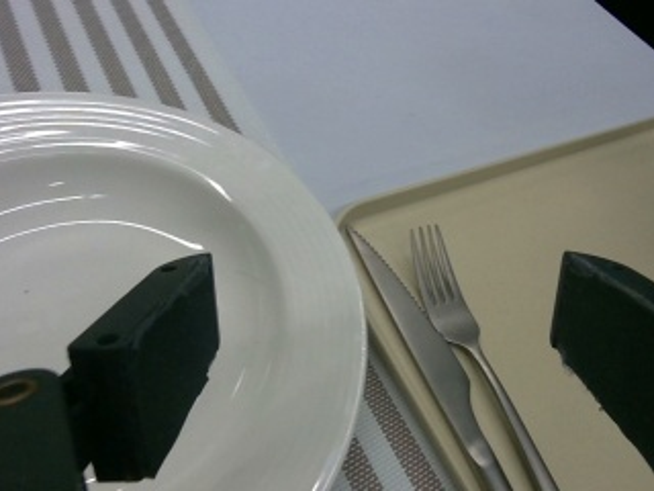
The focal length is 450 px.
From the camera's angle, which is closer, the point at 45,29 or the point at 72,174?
the point at 72,174

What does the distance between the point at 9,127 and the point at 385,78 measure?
0.239 metres

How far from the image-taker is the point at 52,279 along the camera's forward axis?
18.5cm

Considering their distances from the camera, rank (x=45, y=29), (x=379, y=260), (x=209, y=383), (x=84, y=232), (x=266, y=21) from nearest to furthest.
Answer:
1. (x=209, y=383)
2. (x=84, y=232)
3. (x=379, y=260)
4. (x=45, y=29)
5. (x=266, y=21)

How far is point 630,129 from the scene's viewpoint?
1.164 feet

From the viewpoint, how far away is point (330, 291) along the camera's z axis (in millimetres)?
181

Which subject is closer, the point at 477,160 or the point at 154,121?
the point at 154,121

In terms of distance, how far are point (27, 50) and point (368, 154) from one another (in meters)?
0.208

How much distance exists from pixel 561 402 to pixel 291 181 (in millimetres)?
169

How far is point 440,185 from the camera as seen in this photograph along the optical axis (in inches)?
10.39

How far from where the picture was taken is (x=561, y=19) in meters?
0.476

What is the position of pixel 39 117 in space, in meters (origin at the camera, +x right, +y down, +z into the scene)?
(-0.123, -0.055, 0.197)

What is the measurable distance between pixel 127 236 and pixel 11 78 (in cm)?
13.0

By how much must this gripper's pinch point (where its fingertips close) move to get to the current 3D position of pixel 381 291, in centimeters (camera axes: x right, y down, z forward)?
(1.1, 1.5, 10.7)

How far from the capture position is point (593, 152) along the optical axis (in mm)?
336

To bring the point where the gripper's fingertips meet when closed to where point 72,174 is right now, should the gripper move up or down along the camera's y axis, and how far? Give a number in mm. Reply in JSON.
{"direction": "up", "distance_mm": 38}

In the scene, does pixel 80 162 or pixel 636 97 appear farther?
pixel 636 97

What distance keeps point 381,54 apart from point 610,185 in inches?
7.94

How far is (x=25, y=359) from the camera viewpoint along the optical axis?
167mm

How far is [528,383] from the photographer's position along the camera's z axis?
21.2cm

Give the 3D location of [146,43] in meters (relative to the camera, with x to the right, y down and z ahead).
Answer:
(-0.116, -0.130, 0.292)

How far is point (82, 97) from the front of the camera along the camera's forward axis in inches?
8.08

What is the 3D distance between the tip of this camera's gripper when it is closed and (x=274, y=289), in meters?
0.083

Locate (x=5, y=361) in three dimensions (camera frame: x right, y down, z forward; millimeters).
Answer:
(-115, 42, 165)

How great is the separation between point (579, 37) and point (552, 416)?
0.431 meters

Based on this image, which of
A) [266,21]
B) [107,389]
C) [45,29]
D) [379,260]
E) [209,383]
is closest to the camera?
[107,389]

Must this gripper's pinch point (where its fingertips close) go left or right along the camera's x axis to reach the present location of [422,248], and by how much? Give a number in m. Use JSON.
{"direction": "right", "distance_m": 0.037}
